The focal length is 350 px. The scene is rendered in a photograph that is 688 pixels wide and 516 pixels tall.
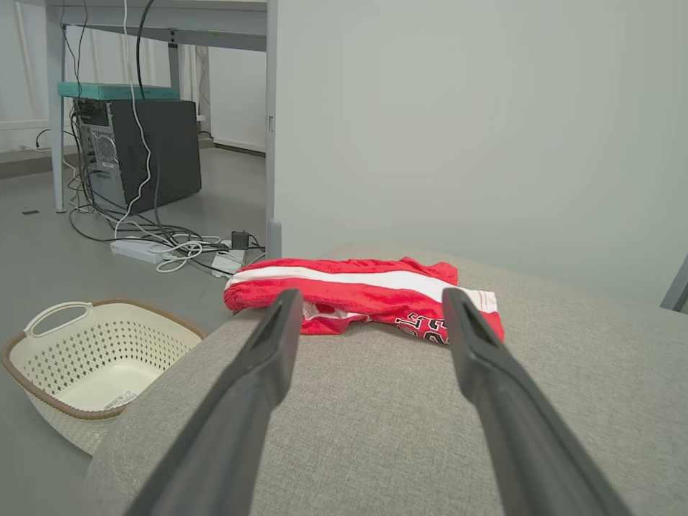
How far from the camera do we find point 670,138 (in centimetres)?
58.5

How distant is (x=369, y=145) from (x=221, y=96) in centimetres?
325.5

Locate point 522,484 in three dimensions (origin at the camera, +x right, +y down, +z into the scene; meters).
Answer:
(0.029, 0.037, 0.052)

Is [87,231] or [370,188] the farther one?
[87,231]

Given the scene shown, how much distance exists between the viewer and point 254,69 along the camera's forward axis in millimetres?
3285

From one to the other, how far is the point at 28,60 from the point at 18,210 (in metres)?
0.802

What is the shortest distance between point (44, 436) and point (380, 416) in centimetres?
69.5

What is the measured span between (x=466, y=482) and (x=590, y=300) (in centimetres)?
35.1

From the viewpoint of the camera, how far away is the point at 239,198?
7.018 feet

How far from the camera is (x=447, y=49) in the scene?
69.9 centimetres

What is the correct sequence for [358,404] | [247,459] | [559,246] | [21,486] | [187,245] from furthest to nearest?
[187,245] → [559,246] → [21,486] → [358,404] → [247,459]

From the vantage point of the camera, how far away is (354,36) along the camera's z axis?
0.766 meters

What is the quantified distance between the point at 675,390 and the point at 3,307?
140.8 centimetres

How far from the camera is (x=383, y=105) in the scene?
789 millimetres

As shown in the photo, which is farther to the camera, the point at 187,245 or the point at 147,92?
the point at 147,92

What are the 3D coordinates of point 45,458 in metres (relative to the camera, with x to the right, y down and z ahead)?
(-0.496, 0.333, 0.591)

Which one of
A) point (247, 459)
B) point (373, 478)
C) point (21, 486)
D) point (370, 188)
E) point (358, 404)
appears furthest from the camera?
point (370, 188)

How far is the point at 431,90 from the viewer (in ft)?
2.416

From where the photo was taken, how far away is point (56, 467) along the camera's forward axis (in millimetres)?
579

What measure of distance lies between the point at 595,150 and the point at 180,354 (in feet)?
3.056

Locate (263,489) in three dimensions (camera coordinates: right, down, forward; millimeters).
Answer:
(-50, 143, 212)

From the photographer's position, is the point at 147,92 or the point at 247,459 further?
the point at 147,92

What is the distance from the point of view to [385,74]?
0.766 meters
